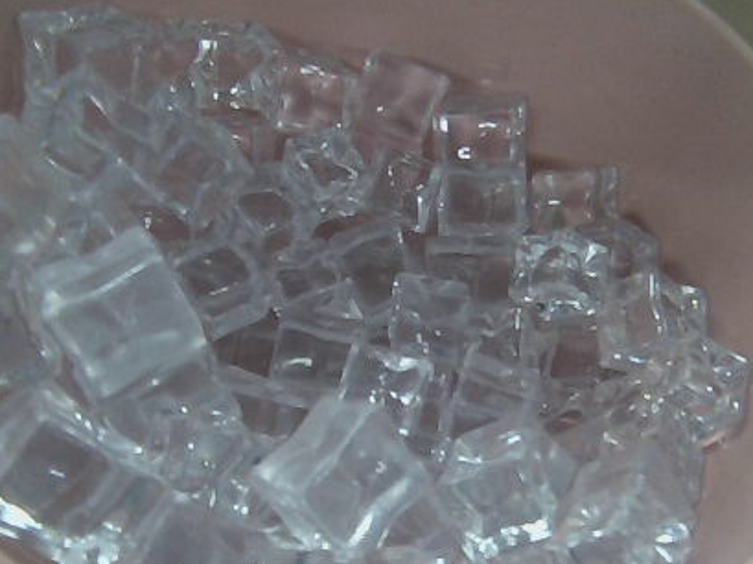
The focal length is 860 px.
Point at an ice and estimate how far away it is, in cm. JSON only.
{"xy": [343, 476], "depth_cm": 16.2}
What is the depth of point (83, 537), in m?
0.139
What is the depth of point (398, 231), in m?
0.223
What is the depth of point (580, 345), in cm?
21.5
